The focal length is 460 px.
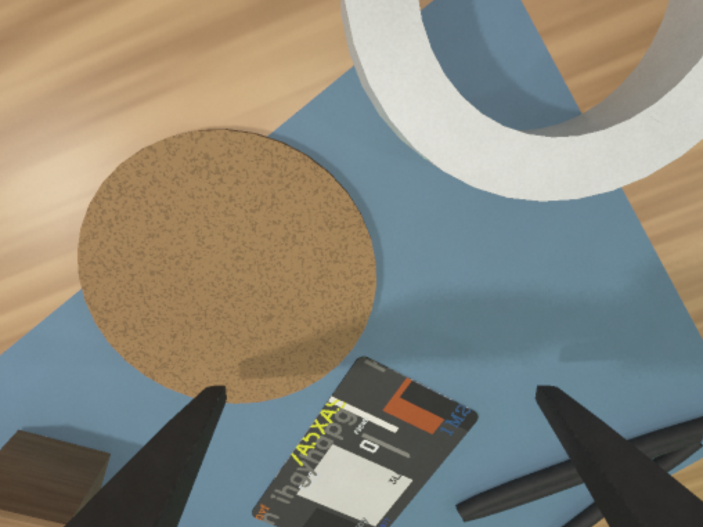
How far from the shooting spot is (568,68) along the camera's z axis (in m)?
0.133

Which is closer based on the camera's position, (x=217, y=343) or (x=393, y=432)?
(x=217, y=343)

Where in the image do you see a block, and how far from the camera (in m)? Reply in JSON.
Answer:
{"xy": [44, 482], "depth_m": 0.152}

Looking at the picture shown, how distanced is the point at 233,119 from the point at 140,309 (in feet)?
0.221

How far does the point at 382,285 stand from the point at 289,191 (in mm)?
44

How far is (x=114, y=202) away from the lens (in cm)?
13.6

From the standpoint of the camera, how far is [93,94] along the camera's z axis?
0.425 ft

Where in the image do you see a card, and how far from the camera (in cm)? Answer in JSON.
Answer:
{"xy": [364, 452], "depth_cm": 17.7}

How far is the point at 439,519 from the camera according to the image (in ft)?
0.631

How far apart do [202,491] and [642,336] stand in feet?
0.579

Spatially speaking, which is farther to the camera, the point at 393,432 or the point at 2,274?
the point at 393,432

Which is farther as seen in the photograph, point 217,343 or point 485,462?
point 485,462

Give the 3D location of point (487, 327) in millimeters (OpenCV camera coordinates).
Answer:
(48, 22, 162)

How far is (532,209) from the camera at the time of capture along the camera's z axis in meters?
0.147

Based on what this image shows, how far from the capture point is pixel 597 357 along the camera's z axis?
168 mm

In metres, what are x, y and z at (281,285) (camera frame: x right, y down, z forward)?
(-0.022, 0.007, 0.148)

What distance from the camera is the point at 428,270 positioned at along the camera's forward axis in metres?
0.153

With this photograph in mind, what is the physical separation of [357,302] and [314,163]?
47 mm

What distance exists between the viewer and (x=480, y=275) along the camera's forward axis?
155mm

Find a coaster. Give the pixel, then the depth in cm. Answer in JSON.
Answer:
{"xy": [227, 264], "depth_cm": 14.4}
